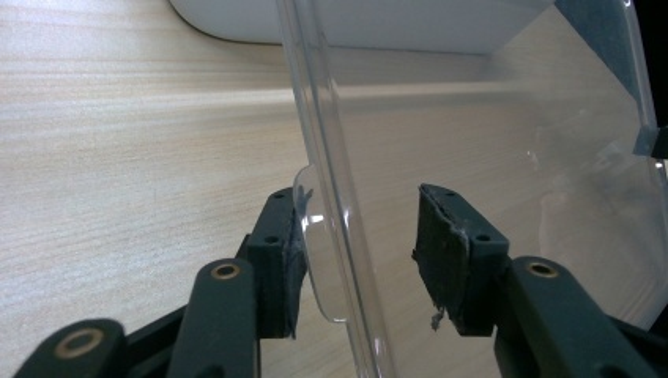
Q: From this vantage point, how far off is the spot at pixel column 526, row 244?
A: Roughly 212 mm from the viewpoint.
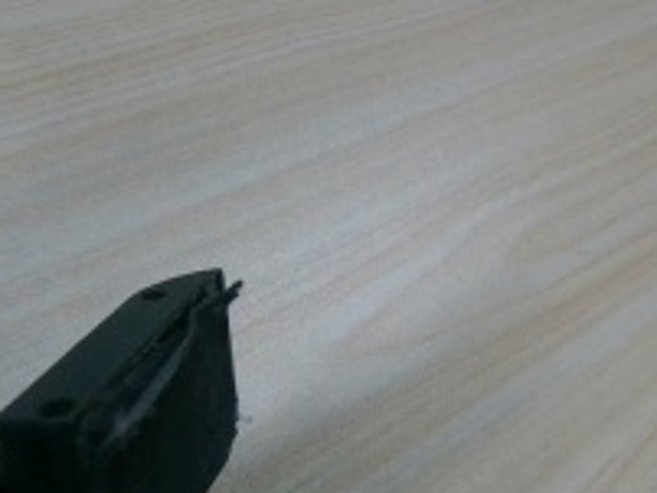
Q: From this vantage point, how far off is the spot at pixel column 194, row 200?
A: Roughly 154 mm from the viewpoint.
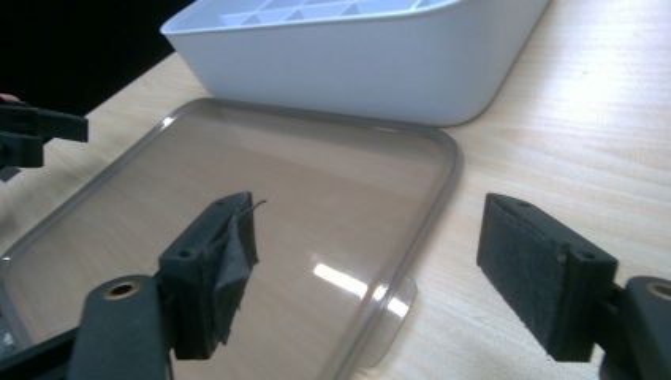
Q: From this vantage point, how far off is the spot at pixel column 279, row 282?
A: Roughly 187 mm from the viewpoint.
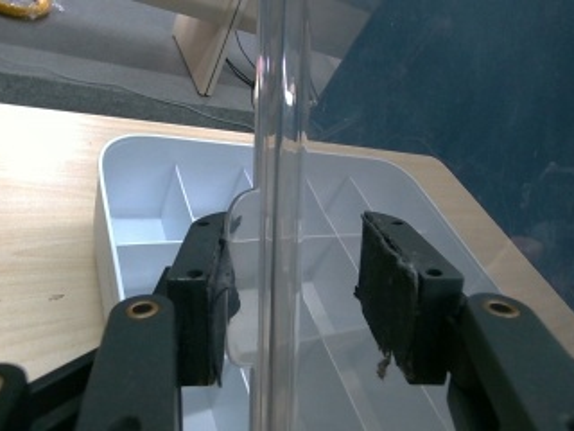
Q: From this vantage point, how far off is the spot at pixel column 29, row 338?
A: Roughly 226 mm from the viewpoint.
